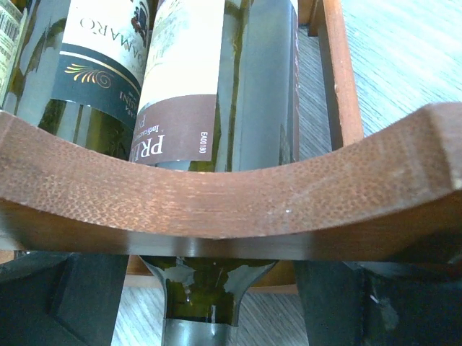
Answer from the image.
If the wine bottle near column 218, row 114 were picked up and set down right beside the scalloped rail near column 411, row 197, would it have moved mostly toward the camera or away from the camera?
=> Toward the camera
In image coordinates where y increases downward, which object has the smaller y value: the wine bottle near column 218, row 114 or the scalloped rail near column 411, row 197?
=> The wine bottle
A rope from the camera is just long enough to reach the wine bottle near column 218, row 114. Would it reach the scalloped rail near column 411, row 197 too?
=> Yes
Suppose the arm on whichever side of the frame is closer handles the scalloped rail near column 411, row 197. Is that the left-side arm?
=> No
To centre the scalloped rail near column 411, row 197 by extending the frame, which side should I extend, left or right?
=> Right
